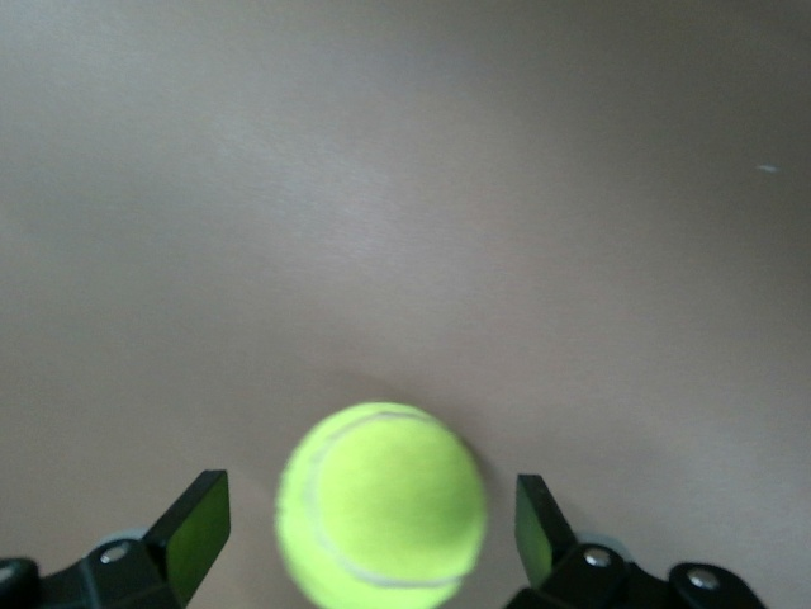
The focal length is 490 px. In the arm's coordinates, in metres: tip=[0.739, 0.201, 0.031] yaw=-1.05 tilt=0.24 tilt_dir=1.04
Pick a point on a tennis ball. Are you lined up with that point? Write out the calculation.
Tennis ball: pixel (382, 514)
Spot straight below the gripper: (387, 468)
Offset right in the picture ~ -0.001 m
Offset up in the picture ~ -0.016 m
Picture right, in the arm's axes = (cos(yaw), sin(yaw)) = (cos(-1.05), sin(-1.05)) = (0.498, -0.867)
Picture up, in the arm's axes = (-sin(yaw), cos(yaw)) = (0.867, 0.498)
Move = offset right * picture right + offset up * picture up = -0.001 * (0.498, -0.867) + (-0.016) * (0.867, 0.498) = (-0.014, -0.007) m
Goal = tip + move = (0.739, 0.201) + (-0.014, -0.007) = (0.725, 0.194) m
Length of the move = sqrt((-0.014)**2 + (-0.007)**2) = 0.016 m
Lined up (within 0.02 m)? 0.016 < 0.02, so yes
